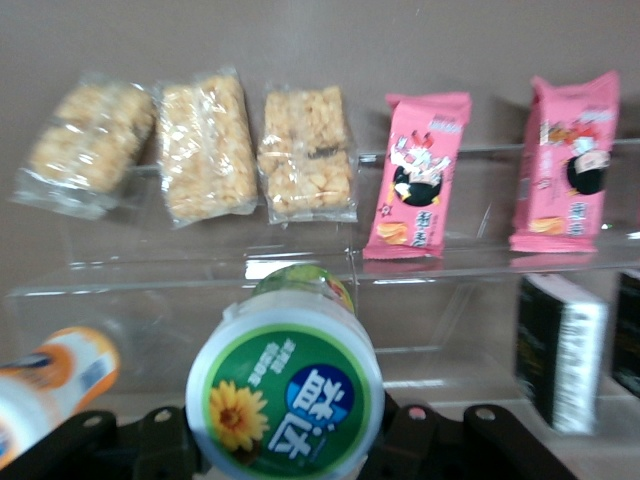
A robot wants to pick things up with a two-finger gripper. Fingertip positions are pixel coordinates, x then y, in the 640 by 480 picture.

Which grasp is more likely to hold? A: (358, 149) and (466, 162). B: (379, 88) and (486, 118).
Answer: A

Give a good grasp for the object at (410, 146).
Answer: [[362, 180], [452, 191]]

